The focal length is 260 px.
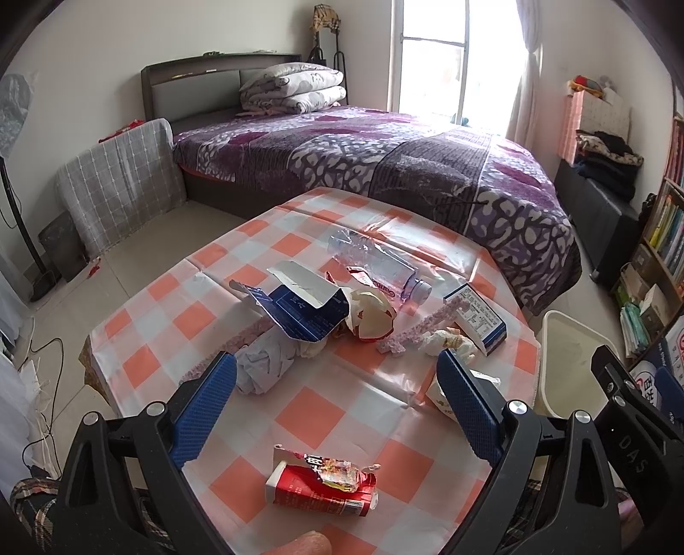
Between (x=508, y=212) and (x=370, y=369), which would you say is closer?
(x=370, y=369)

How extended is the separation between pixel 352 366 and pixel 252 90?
6.306 ft

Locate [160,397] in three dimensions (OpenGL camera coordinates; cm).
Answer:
(-21.7, -14.2, -25.0)

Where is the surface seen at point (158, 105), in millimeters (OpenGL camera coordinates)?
(-1083, 1080, -1042)

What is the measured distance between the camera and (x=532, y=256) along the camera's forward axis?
1.513 ft

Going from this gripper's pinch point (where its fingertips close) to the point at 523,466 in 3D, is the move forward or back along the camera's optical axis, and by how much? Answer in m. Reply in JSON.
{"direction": "back", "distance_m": 0.089}

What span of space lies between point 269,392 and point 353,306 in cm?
14.1

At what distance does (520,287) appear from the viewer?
0.503 meters

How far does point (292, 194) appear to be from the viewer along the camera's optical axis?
786 millimetres

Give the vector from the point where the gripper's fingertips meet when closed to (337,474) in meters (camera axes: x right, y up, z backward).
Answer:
(0.000, -0.126, -0.048)

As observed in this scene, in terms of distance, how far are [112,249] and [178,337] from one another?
1.096m

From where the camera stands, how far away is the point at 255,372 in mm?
252

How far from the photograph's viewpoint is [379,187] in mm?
624

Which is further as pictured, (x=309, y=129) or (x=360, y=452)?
(x=309, y=129)

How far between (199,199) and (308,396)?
4.227 feet

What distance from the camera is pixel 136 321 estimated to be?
0.332m

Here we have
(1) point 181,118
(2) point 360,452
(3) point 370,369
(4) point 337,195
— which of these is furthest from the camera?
(1) point 181,118

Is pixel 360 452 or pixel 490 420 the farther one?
pixel 360 452

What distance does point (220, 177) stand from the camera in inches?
37.22

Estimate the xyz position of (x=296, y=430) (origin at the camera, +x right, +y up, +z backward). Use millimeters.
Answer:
(-42, -154, -241)

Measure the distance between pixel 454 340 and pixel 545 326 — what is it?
209 millimetres

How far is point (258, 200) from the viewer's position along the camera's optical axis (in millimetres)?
912

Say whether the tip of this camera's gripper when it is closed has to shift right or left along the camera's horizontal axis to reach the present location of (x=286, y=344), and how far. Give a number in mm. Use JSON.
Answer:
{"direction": "left", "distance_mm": 55}

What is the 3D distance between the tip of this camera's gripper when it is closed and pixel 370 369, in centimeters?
18.4

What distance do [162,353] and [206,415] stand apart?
295 mm

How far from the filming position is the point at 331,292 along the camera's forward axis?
0.958ft

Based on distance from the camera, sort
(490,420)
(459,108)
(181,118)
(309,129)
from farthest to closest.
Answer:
1. (459,108)
2. (181,118)
3. (309,129)
4. (490,420)
